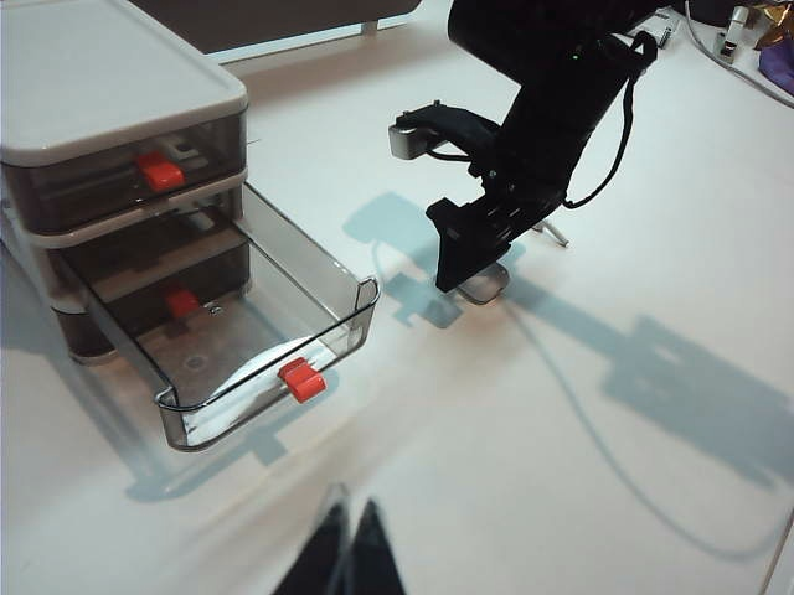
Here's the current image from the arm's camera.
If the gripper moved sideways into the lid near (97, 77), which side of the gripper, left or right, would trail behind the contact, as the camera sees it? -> Right.
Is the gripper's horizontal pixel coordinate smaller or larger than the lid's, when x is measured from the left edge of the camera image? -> Larger.
